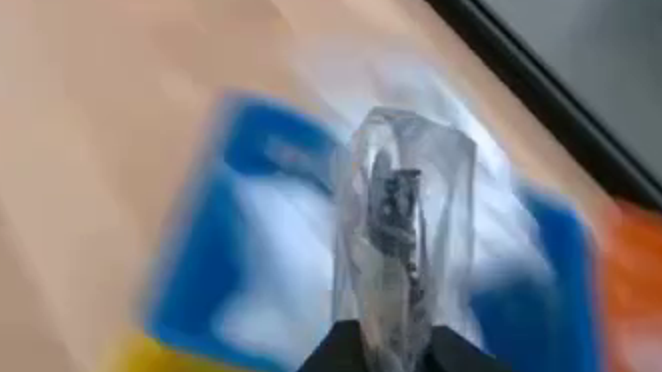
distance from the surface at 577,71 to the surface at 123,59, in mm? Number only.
1940
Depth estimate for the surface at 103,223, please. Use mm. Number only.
271
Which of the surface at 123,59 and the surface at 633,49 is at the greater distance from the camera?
surface at 633,49
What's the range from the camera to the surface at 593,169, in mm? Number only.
385
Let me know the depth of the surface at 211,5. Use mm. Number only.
389
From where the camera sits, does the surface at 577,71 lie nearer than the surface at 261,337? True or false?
False
